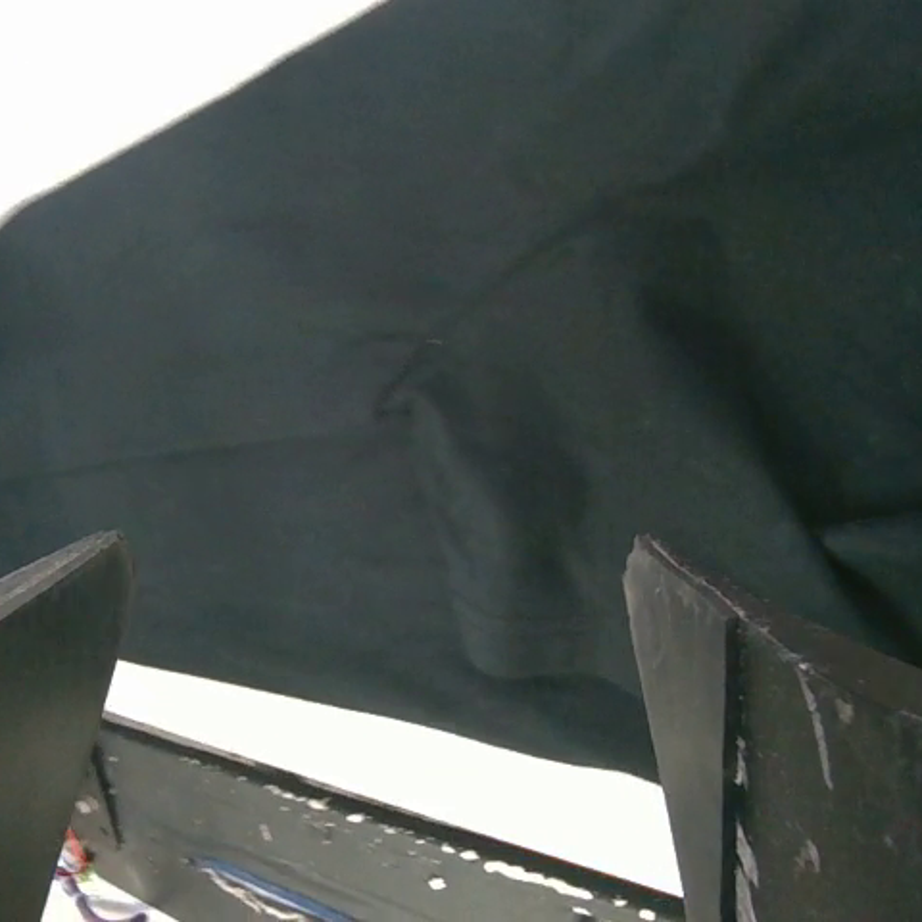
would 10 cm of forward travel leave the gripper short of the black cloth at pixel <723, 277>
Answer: no
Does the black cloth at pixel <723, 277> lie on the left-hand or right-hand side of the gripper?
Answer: Right, I think.
